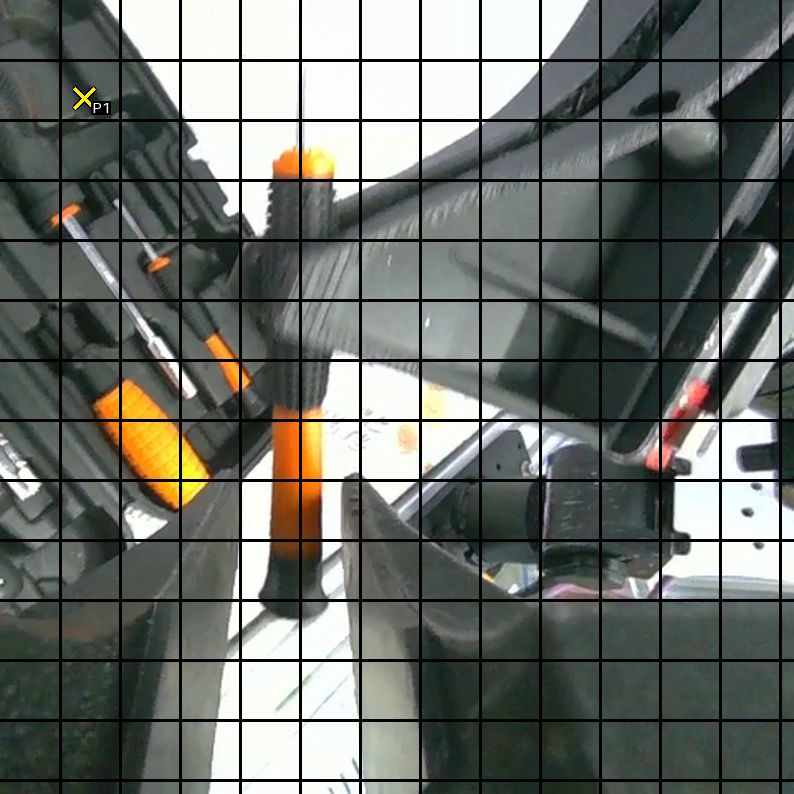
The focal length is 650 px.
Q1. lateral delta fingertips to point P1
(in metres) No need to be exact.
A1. left by 0.10 metres

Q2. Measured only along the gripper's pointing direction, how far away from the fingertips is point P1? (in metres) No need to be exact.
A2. 0.23 metres

